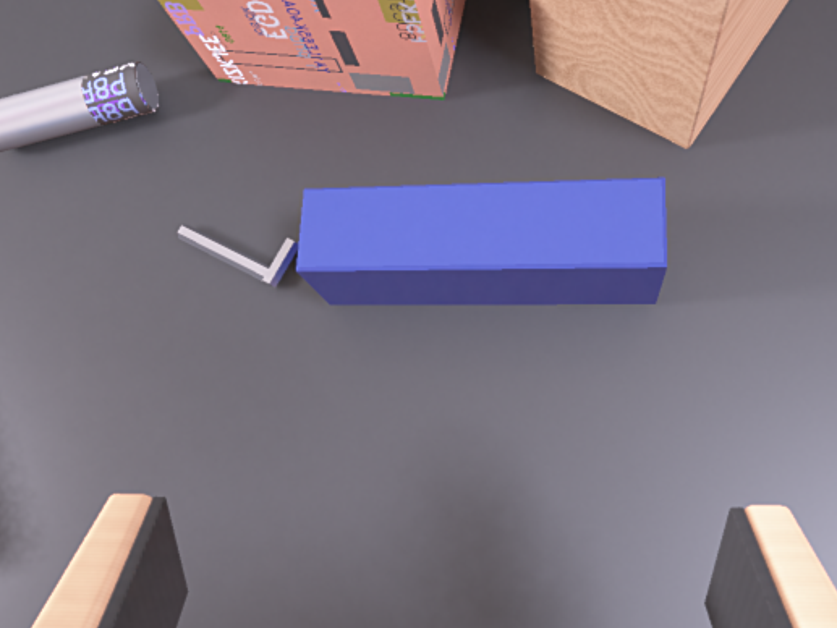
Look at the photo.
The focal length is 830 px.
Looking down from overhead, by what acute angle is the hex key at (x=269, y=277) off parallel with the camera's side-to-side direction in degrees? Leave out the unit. 29
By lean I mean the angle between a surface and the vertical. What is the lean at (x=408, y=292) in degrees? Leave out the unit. 0
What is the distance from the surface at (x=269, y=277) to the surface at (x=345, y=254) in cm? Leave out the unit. 4
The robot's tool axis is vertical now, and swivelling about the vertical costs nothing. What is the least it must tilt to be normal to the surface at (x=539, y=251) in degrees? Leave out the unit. 0
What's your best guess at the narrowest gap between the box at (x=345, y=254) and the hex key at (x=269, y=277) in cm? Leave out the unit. 1
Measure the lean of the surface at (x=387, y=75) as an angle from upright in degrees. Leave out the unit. 0
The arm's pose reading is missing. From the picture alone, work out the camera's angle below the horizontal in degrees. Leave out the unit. 71
